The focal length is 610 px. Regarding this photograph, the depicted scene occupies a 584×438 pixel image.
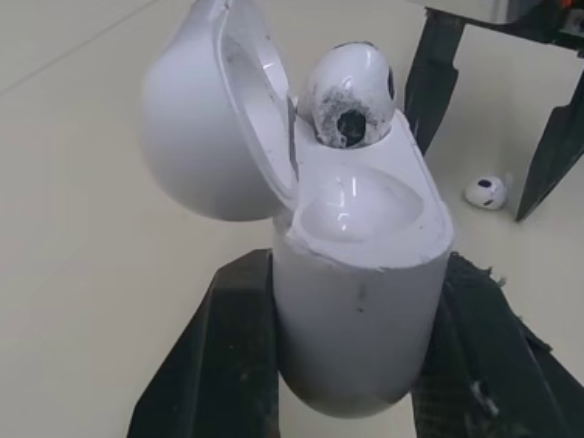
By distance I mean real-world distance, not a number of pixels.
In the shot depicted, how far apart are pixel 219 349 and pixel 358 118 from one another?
0.109 ft

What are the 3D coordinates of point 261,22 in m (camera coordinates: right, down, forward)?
(-0.004, -0.026, 0.081)

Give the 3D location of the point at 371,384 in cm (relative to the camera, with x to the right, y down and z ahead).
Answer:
(0.9, 2.0, 7.3)

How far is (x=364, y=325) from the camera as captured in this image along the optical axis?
0.223 ft

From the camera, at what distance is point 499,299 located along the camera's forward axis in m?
0.07

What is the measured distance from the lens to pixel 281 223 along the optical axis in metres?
0.07

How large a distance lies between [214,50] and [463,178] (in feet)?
0.77

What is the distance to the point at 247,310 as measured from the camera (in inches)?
2.77

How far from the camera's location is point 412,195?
71 mm

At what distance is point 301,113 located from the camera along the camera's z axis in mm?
82

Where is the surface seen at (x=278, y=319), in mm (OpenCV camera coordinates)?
(-2, 12, 75)

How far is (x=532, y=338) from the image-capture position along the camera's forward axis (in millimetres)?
69

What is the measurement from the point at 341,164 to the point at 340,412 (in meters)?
0.03

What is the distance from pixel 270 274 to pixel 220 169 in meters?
0.02

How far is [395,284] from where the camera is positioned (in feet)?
0.21

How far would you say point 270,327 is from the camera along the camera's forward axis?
2.71 inches

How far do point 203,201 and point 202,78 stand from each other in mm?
14
